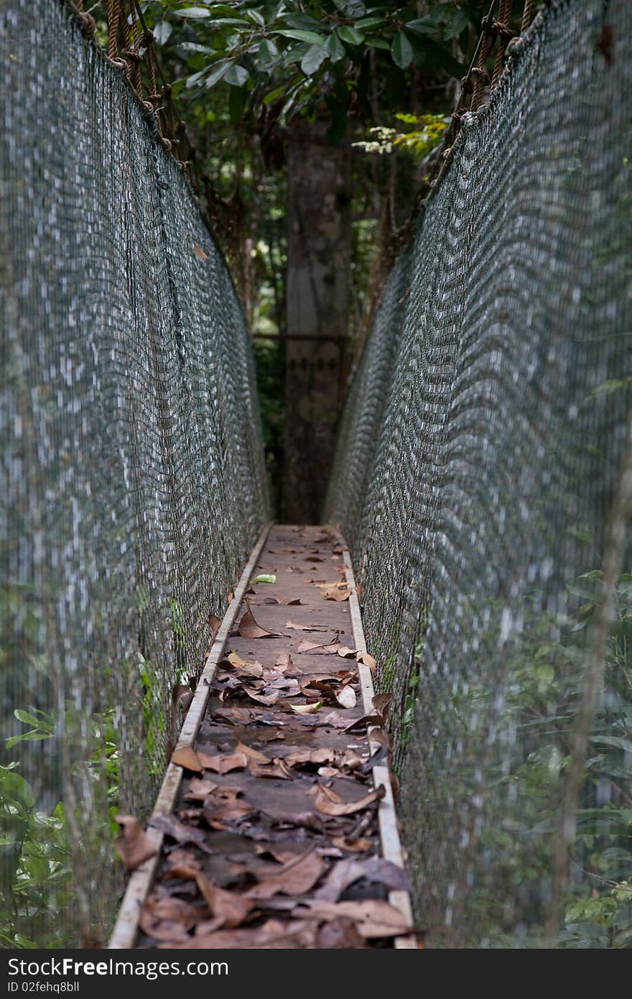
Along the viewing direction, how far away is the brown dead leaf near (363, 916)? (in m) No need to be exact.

That's 1.71 m.

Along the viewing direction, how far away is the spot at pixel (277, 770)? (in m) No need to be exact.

That's 2.11 m.

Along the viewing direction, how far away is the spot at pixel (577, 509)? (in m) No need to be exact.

That's 1.61 m.

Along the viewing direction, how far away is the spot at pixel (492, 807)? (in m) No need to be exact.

That's 1.63 m.

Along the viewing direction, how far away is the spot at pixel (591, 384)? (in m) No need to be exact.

That's 1.61 m.

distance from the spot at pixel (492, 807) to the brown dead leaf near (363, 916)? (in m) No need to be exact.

About 0.22 m, straight-line.

